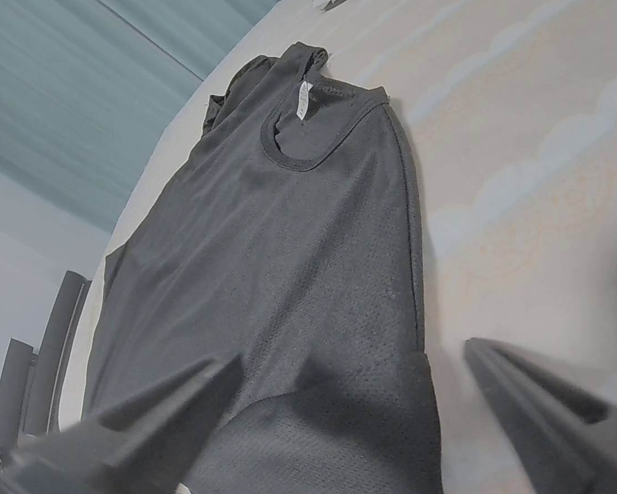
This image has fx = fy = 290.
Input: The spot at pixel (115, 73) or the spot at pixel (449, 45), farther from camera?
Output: the spot at pixel (115, 73)
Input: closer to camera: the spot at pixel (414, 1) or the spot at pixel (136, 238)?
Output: the spot at pixel (414, 1)
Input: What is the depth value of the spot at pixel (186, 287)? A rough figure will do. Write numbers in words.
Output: two hundred forty millimetres
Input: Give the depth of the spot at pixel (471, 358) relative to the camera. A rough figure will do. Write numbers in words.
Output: seventy-six millimetres
